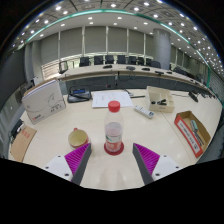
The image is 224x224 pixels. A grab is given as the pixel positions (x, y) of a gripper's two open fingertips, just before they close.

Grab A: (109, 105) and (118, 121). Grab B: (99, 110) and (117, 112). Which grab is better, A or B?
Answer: A

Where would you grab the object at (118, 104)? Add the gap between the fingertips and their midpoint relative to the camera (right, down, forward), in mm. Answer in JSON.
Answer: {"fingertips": [[103, 114], [123, 115]], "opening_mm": 54, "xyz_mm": [3, 9, 230]}

